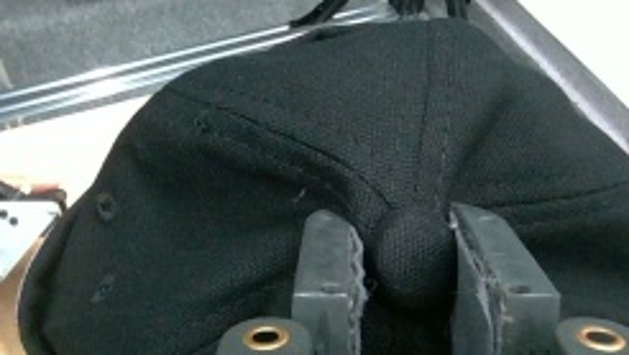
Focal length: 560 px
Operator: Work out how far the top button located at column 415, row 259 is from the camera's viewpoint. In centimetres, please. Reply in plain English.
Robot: The top button located at column 415, row 259 sits about 9.4 centimeters away.
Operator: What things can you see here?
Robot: A black cap, two gripper jaws, a shiny metallic edge, dark cable-like strands, and part of a pale plate with holes.
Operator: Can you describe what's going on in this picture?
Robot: A gripper's two dark, worn jaws are positioned on either side of the button on top of a black fabric cap. The cap fills most of the view, with its stitched seams and small eyelets showing. Behind it are a pale surface, a shiny metallic edge and some dark grey material.
